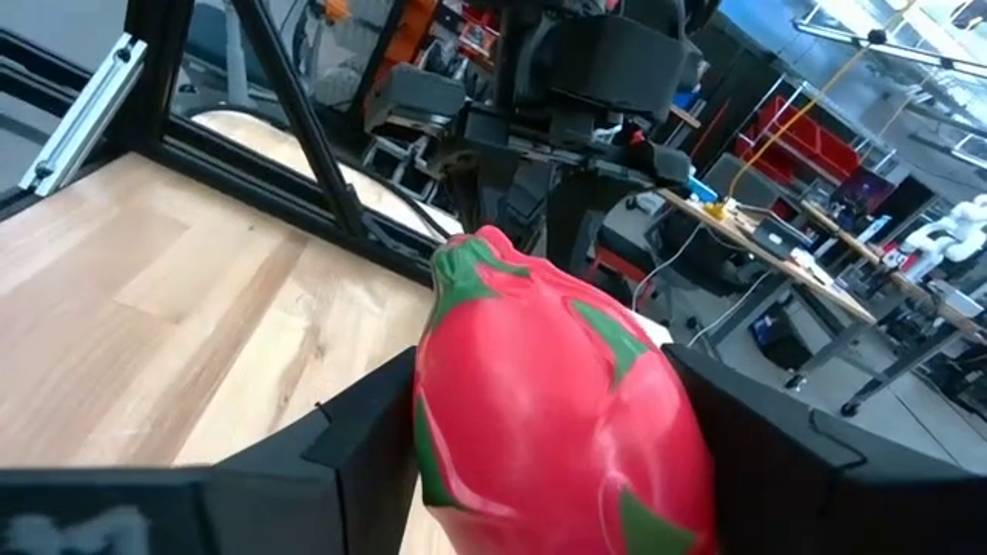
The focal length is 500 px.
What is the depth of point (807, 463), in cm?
6.1
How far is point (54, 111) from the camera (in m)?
0.445
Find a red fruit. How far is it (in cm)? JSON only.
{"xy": [566, 464], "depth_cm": 6.7}
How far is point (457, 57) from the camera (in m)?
1.942
